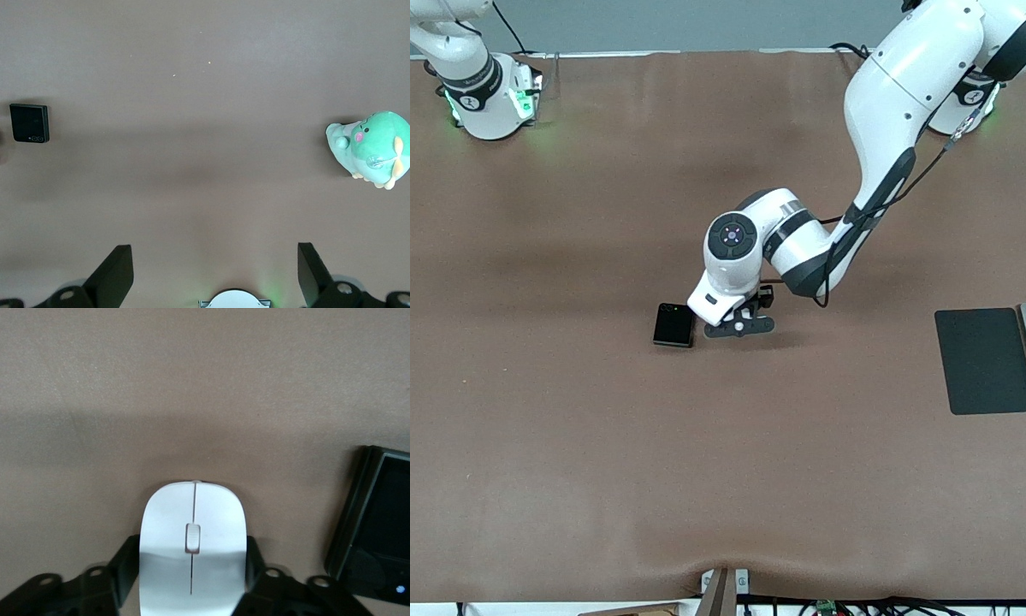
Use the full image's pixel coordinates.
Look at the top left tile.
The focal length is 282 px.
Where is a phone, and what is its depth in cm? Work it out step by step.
Pixel: (29, 123)
Endpoints: (29, 104), (29, 142)
Size in the image = 142 - 104 = 38 px
Actual size ≈ 8.4 cm
Depth = focal length * actual size / size in the image = 282 * 8.4 / 38 = 62.3 cm
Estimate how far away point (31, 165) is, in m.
0.653
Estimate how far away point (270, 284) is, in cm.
71.9
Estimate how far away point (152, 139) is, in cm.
63.1
